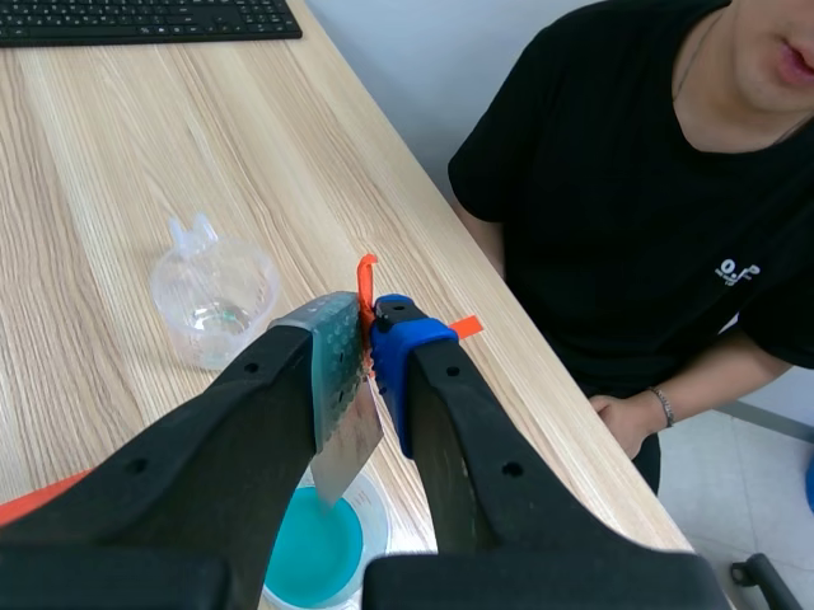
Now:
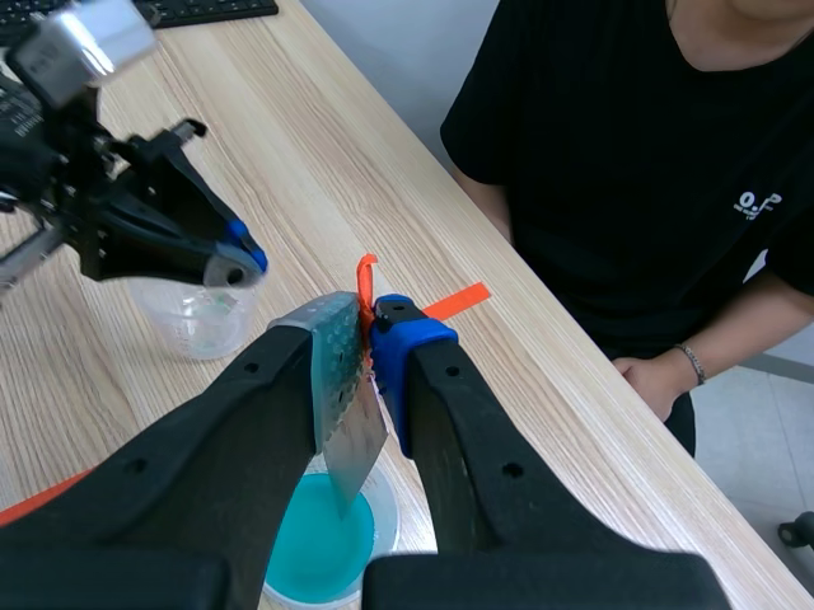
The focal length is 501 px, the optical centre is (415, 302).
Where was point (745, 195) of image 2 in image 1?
[727, 262]
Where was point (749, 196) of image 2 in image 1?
[730, 263]
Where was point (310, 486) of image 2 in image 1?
[305, 498]
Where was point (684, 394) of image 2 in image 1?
[653, 435]
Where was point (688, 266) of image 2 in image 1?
[666, 316]
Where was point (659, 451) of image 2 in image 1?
[626, 488]
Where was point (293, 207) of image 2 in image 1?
[304, 229]
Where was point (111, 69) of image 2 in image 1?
moved
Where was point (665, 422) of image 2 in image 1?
[633, 460]
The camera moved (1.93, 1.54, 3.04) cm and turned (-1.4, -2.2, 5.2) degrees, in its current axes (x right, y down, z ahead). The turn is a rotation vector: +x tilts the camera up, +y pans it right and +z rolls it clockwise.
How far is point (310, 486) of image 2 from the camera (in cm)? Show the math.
In image 1: (305, 498)
Lens distortion: small
With the camera's turn undone = (305, 498) rotated by (1.4, 2.2, -5.2) degrees = (343, 491)
Parallax in x = 343 - 310 = 33 px
Pixels from centre = 343 - 415 = -72 px
Depth = (focal length * move right - pixels from centre * move ahead) / parallax = (501 * 1.93 - (-72) * 3.04) / 33 = (966.93 - (-218.88)) / 33 = 1185.81 / 33 = 35.9 cm
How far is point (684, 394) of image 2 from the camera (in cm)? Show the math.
In image 1: (653, 435)
Lens distortion: small
With the camera's turn undone = (653, 435) rotated by (1.4, 2.2, -5.2) degrees = (686, 401)
Parallax in y = 401 - 394 = 7 px, too small to triangulate
Depth ≈ 70.2 cm
